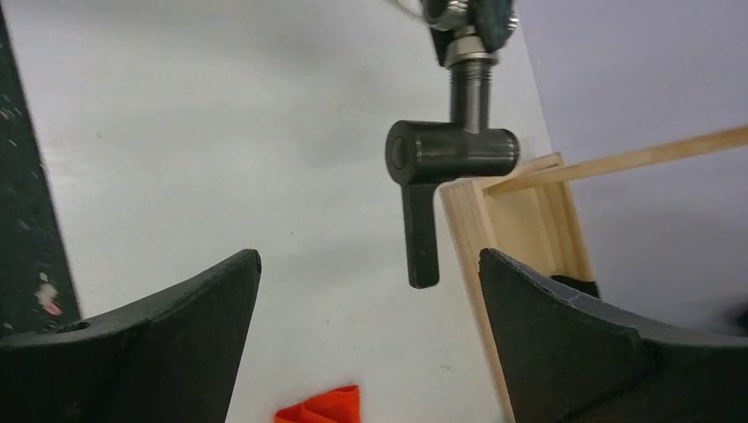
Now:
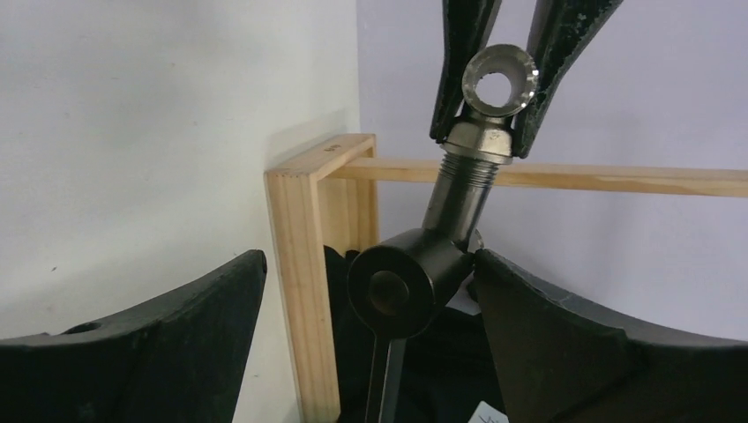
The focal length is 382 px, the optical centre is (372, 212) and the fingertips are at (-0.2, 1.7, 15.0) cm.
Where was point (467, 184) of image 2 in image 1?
[465, 81]
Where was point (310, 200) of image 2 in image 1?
[477, 204]
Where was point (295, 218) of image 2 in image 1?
[468, 222]
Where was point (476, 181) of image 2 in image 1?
[472, 77]
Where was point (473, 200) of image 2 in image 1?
[474, 92]
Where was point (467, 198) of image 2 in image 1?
[468, 92]
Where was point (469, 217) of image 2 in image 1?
[475, 107]
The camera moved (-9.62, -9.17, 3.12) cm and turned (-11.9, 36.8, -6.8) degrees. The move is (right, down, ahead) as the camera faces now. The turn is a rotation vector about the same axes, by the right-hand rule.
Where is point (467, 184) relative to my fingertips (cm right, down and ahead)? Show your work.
In image 1: (465, 81)
Lens distortion: small
With the camera's turn undone = (465, 81) rotated by (11.9, -36.8, 6.8) degrees = (229, -28)
Shift in x = 229 - 467 = -238 px
Pixels from centre = 229 - 372 = -143 px
Depth = (focal length · move right - pixels from centre · move ahead) / shift = (382 · (-9.62) - (-143) · 3.12) / (-238) = (-3674.84 - (-446.16)) / (-238) = -3228.68 / (-238) = 13.6 cm
Right of the camera = (x - centre x) · depth / focal length = (467 - 372) · 13.6 / 382 = 3.4 cm
Down from the camera = (y - centre y) · depth / focal length = (184 - 212) · 13.6 / 382 = -1.0 cm
From the fingertips = (right, down, depth) - fingertips = (3.4, -1.0, 13.6) - (-0.2, 1.7, 15.0) = (3.6, -2.7, -1.4) cm
Between the fingers? no
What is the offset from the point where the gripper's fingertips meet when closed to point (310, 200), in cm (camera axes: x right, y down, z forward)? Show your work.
In image 1: (477, 204)
Lens distortion: small
With the camera's turn undone = (477, 204) rotated by (11.9, -36.8, 6.8) degrees = (227, 116)
Shift in y = 116 - 200 = -84 px
Pixels from centre = 116 - 212 = -96 px
Depth = (focal length · move down - pixels from centre · move ahead) / shift = (382 · (-9.17) - (-96) · 3.12) / (-84) = (-3502.94 - (-299.52)) / (-84) = -3203.42 / (-84) = 38.1 cm
Right of the camera = (x - centre x) · depth / focal length = (310 - 372) · 38.1 / 382 = -6.2 cm
Down from the camera = (y - centre y) · depth / focal length = (200 - 212) · 38.1 / 382 = -1.2 cm
From the fingertips = (right, down, depth) - fingertips = (-6.2, -1.2, 38.1) - (-0.2, 1.7, 15.0) = (-6.0, -2.9, 23.1) cm
Between the fingers? no
